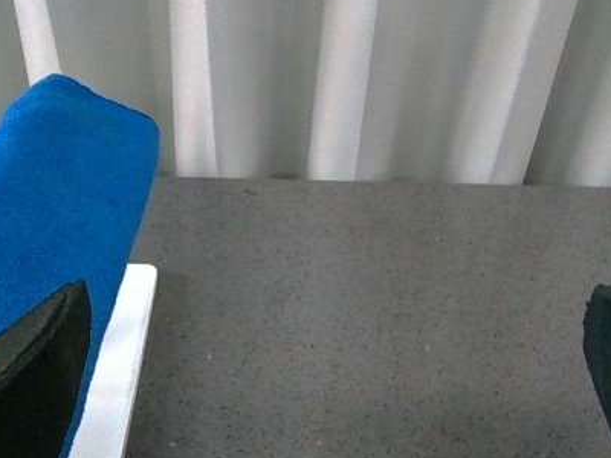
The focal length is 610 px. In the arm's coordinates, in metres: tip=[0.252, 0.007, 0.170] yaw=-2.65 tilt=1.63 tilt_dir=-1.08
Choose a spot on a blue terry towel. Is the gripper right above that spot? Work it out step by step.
Blue terry towel: at (40, 216)
Going straight down, the gripper lands: below the picture
Error right in the picture ~ -0.129 m
Error up in the picture ~ 0.200 m
Picture right, in the arm's axes = (cos(yaw), sin(yaw)) = (cos(-2.65), sin(-2.65)) = (-0.882, -0.472)
Picture up, in the arm's axes = (-sin(yaw), cos(yaw)) = (0.472, -0.882)
Move = error right * picture right + error up * picture up = -0.129 * (-0.882, -0.472) + 0.200 * (0.472, -0.882) = (0.208, -0.116) m
Goal = tip + move = (0.252, 0.007) + (0.208, -0.116) = (0.460, -0.109) m
Length of the move = sqrt(0.208**2 + (-0.116)**2) = 0.238 m
Lined up (within 0.02 m)? 0.238 >= 0.02, so no
